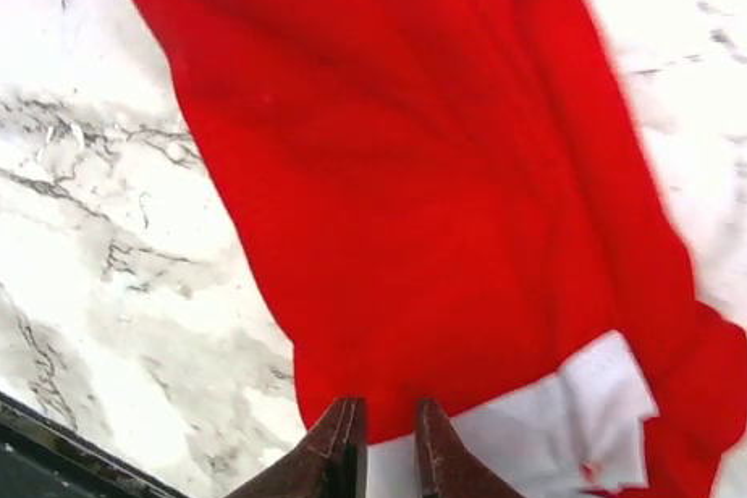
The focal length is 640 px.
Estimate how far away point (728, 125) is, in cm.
14.4
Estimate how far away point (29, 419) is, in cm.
22.4
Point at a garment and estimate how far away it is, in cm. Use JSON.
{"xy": [405, 107], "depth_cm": 15.7}
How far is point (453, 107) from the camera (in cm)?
15.4
